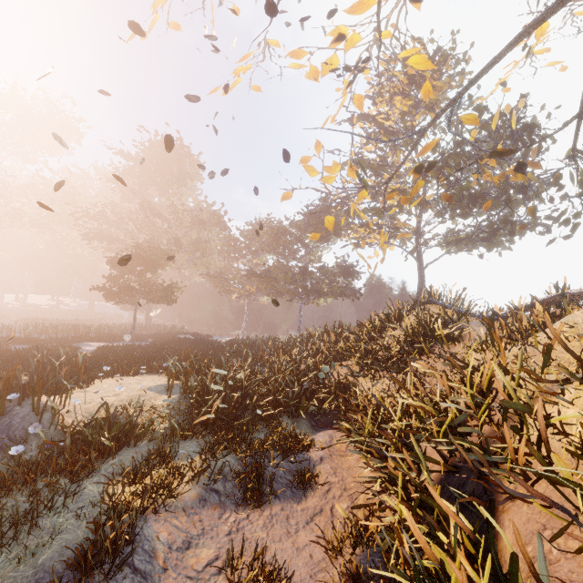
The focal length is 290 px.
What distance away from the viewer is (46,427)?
7.38 m

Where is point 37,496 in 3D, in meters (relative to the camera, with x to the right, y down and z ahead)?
(-4.64, 3.76, 5.34)

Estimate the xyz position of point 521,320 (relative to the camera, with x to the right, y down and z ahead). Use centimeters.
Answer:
(774, 97, 981)

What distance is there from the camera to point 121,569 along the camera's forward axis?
13.1ft

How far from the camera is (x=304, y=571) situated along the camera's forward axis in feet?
15.4

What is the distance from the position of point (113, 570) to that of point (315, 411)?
8071mm

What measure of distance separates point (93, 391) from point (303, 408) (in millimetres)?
7207

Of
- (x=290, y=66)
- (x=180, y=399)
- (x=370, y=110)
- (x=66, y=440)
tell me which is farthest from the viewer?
(x=370, y=110)

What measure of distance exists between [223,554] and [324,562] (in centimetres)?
171

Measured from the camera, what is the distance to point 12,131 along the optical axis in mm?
42344

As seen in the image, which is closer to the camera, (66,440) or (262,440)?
(66,440)

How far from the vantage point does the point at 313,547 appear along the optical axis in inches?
205

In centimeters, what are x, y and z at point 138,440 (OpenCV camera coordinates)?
(-402, 390, 764)

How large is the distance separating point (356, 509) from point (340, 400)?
4.79 metres

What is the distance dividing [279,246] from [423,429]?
3552 centimetres

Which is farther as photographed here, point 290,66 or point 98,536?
point 290,66

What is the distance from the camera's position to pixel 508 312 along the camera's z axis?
1125cm

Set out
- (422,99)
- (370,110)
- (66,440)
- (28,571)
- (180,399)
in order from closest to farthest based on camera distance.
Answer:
(28,571) → (66,440) → (180,399) → (422,99) → (370,110)

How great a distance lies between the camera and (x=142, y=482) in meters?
5.73

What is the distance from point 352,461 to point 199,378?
20.0ft

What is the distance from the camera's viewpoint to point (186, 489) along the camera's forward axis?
6.07 m

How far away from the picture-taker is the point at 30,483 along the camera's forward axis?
571cm

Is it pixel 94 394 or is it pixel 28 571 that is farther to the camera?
pixel 94 394
